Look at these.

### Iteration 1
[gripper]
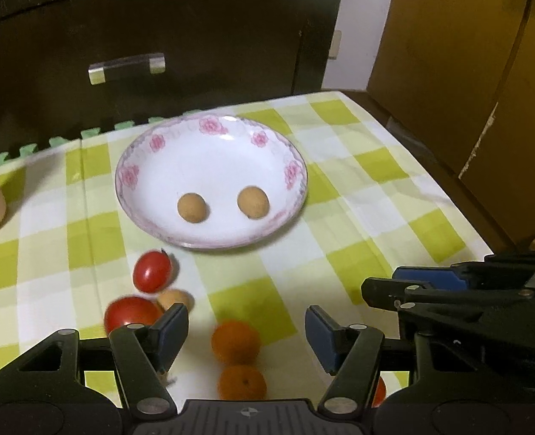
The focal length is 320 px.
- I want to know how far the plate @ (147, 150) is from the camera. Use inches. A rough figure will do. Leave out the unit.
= 12

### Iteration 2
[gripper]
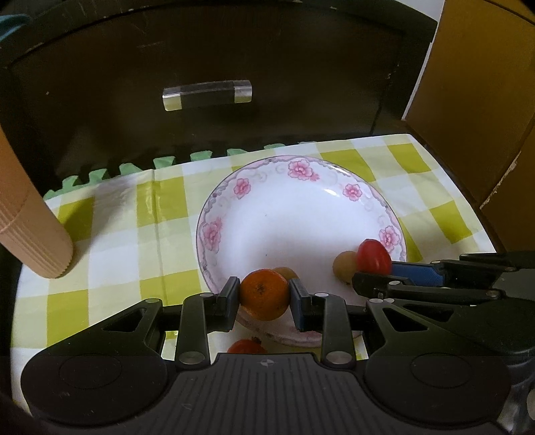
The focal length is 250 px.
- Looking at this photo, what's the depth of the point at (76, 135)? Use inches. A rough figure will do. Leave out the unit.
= 8
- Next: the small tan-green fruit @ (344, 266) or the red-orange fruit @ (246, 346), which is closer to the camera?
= red-orange fruit

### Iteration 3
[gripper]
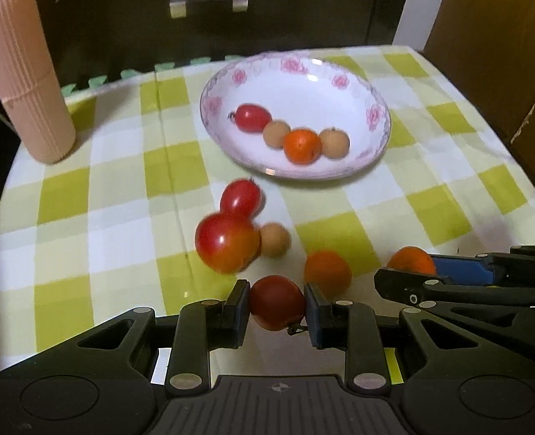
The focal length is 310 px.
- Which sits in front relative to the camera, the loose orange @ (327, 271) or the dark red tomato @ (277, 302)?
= dark red tomato
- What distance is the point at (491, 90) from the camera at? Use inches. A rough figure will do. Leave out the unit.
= 25
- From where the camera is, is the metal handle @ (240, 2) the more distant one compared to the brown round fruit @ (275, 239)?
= yep

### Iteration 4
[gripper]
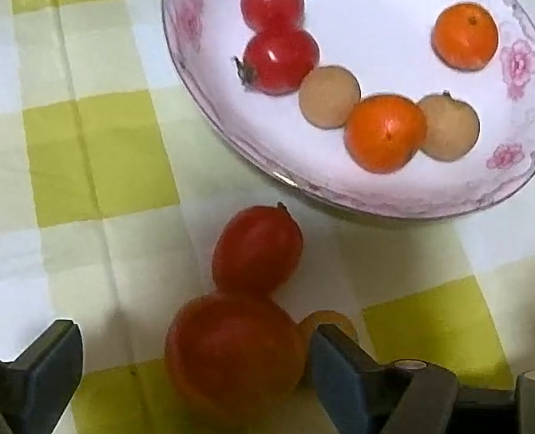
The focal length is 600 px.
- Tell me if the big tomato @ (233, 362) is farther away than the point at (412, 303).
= nope
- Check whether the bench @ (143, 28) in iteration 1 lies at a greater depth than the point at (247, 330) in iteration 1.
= yep

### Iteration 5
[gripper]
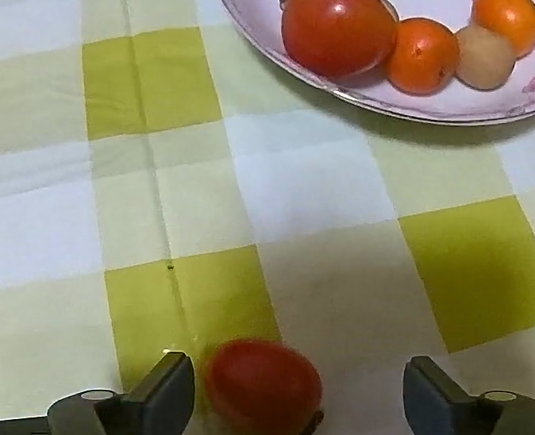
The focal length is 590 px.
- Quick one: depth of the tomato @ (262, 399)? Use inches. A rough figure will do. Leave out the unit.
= 7
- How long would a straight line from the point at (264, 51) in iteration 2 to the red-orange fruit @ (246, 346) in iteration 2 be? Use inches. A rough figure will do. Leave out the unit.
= 10
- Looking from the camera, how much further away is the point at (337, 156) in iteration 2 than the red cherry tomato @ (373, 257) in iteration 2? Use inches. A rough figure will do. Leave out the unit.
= 5
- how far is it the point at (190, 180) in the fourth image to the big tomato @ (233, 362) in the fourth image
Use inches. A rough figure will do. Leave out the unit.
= 3
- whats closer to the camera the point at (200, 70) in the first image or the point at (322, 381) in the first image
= point at (322, 381) in the first image
